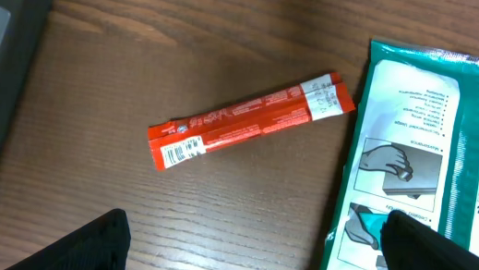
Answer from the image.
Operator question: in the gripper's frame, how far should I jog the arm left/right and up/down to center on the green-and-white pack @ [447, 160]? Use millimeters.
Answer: Right 131 millimetres and down 39 millimetres
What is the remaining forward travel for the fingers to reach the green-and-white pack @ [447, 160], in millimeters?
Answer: 97 millimetres
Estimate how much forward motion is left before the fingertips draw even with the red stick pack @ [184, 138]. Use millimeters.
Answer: 129 millimetres
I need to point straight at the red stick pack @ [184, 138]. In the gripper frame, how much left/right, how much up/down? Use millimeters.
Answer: Left 52 millimetres and down 41 millimetres
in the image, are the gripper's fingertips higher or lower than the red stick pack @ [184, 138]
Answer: Lower
